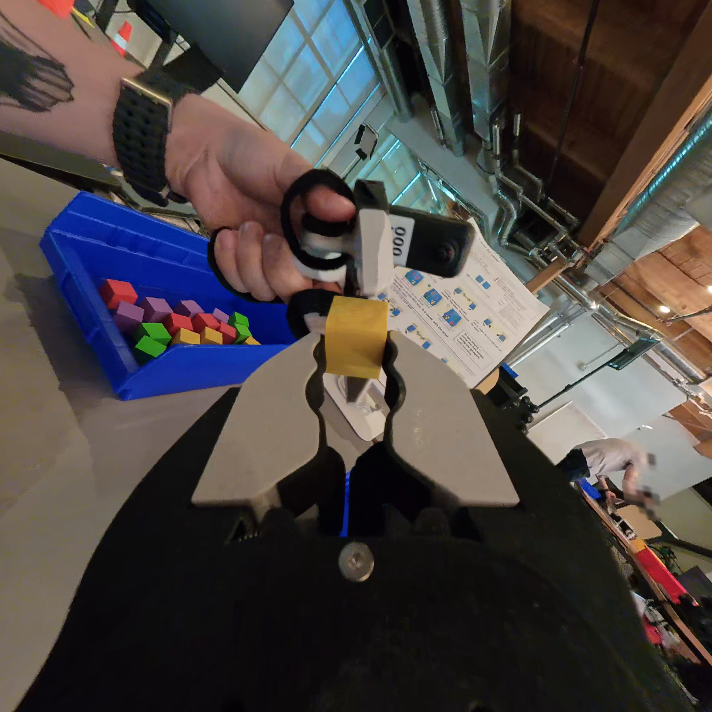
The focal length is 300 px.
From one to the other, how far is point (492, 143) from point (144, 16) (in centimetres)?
384.7

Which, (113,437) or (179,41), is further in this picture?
(179,41)

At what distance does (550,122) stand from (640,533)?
4.739 metres

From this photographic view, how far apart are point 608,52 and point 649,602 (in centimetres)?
403.6

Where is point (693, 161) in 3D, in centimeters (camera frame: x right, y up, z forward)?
(210.4, 121.2, 186.2)

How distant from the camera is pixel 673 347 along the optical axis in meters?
4.116

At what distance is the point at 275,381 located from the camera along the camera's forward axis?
3.79 inches

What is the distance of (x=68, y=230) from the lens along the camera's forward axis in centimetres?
32.5

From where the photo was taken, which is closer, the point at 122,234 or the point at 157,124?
the point at 157,124

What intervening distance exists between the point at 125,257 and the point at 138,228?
0.044 metres

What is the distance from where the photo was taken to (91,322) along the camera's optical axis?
0.933ft

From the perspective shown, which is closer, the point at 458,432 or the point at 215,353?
the point at 458,432

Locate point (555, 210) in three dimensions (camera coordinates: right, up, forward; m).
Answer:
(2.979, 2.171, 4.456)

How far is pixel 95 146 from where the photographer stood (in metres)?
0.186

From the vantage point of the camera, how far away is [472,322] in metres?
0.611

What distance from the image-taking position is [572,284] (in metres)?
4.587

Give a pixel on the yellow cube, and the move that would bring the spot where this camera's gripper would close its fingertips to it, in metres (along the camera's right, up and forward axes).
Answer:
(356, 339), offset (0.001, -0.002, -0.025)

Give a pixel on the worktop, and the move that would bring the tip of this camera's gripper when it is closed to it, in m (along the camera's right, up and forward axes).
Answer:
(46,423), offset (-0.252, -0.063, 0.099)

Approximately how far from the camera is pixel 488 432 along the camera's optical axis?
0.079 meters
